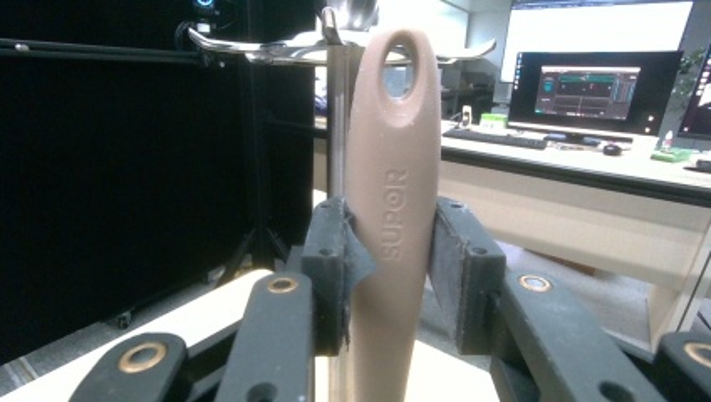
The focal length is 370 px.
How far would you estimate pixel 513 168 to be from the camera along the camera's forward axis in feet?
3.482

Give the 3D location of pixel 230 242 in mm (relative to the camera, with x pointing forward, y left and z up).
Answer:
(1586, 541, -180)

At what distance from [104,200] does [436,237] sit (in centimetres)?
133.3

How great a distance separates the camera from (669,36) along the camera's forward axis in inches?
131.47

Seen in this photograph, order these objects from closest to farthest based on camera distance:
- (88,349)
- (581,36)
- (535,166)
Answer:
(535,166), (88,349), (581,36)

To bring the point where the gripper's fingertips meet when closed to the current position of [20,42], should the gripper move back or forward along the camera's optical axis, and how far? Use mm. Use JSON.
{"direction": "forward", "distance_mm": 774}

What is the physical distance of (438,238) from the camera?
93mm

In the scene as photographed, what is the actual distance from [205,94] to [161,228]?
0.513m

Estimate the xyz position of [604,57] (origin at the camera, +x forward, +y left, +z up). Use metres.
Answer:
(1.528, -1.055, 0.605)

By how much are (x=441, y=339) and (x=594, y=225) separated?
0.791 meters

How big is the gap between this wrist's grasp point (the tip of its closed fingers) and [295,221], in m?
1.529

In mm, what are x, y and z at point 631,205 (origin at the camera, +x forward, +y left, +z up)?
(1331, -1018, -17)

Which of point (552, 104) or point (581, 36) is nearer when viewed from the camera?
point (552, 104)

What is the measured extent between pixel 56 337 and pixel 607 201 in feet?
6.485

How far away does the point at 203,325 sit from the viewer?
56.7 cm

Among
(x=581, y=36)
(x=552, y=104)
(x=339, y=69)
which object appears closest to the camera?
(x=339, y=69)

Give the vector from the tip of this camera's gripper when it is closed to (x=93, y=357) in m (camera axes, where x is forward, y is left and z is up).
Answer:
(0.382, 0.367, -0.209)

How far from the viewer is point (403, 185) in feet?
0.298

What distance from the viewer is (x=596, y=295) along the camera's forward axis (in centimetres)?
186.5

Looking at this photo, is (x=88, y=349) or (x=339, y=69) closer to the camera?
(x=339, y=69)

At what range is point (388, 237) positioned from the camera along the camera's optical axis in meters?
0.095

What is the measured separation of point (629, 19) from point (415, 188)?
4.591 m

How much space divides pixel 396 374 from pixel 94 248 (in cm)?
135.9

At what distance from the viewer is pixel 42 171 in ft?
3.305

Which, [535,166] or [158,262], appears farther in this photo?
[158,262]

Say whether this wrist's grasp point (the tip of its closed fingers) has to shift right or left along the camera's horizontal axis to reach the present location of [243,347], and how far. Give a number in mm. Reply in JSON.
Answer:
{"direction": "left", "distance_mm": 25}

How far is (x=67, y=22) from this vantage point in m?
0.957
